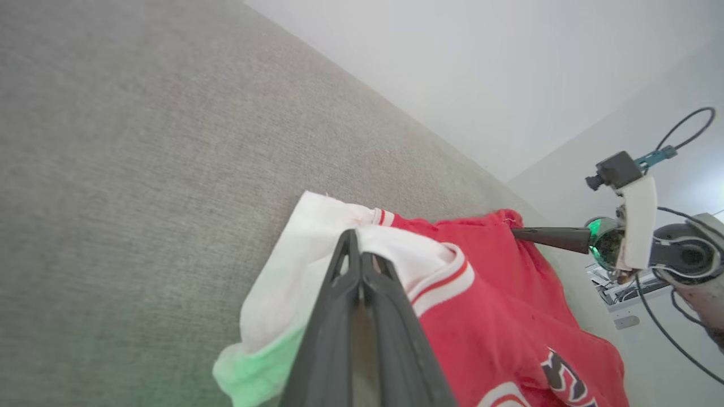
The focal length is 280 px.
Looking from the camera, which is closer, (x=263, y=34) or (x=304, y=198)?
(x=304, y=198)

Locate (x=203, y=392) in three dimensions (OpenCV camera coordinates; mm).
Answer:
(-63, 80, 109)

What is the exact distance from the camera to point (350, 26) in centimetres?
49.5

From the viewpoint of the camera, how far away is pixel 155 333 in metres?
0.11

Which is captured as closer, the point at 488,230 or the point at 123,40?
the point at 123,40

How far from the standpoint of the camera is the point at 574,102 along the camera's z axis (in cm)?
63.5

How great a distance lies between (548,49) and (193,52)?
622mm

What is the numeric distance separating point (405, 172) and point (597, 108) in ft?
2.19

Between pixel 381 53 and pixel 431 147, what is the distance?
27.5cm

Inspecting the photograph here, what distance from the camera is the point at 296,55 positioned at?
300mm

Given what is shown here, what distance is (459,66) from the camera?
56.1 cm

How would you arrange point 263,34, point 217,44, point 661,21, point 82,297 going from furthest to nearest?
point 661,21, point 263,34, point 217,44, point 82,297

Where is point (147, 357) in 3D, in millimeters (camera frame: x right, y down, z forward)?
(-81, 63, 103)

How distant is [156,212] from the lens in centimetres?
13.0

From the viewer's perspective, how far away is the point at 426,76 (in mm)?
573

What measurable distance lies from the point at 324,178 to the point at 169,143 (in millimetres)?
95

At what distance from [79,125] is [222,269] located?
9.9cm

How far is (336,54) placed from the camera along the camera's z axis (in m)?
0.53

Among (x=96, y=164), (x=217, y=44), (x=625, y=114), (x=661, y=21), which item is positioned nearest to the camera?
(x=96, y=164)

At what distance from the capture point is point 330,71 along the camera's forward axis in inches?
12.87

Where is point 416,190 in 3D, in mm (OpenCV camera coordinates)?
(53, -2, 268)

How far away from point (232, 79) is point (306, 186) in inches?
4.07

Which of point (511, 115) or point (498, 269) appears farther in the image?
point (511, 115)
